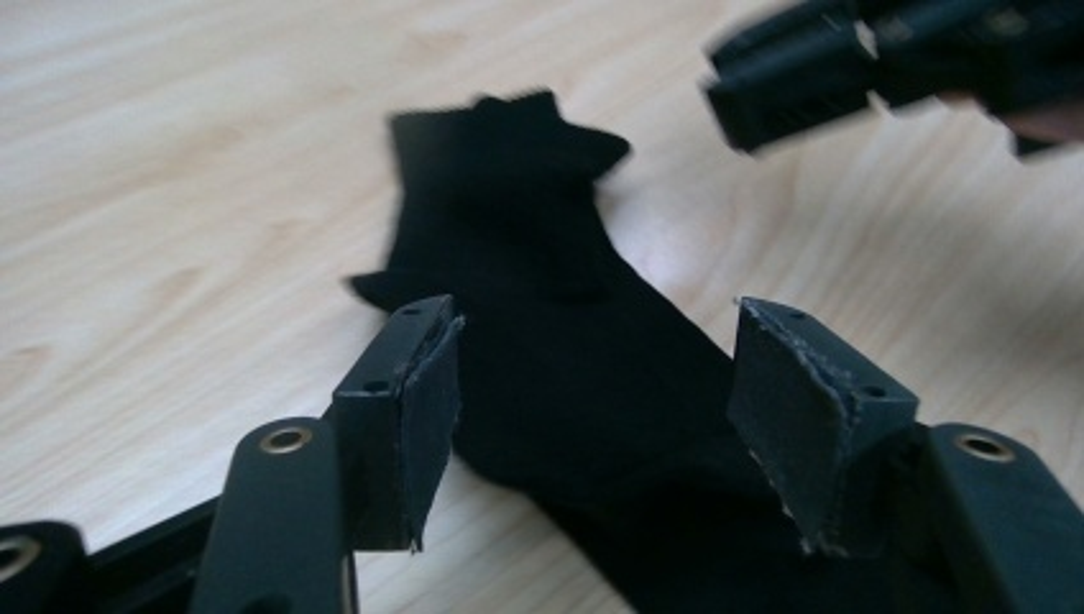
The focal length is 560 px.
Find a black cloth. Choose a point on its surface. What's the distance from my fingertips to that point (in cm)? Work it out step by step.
Where the fingertips would meet: at (589, 344), depth ≈ 11.4 cm
Black cloth: at (596, 428), depth ≈ 17.0 cm
Ahead = object depth − fingertip depth = 17.0 − 11.4 = 5.6 cm
Right of the fingertips ≈ 0.7 cm
Down from the fingertips ≈ 2.9 cm
Distance = √(ahead² + right² + down²) = √(5.6² + 0.7² + 2.9²) = 6.3 cm
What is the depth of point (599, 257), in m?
0.205
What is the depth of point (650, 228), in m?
0.220
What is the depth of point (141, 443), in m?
0.163
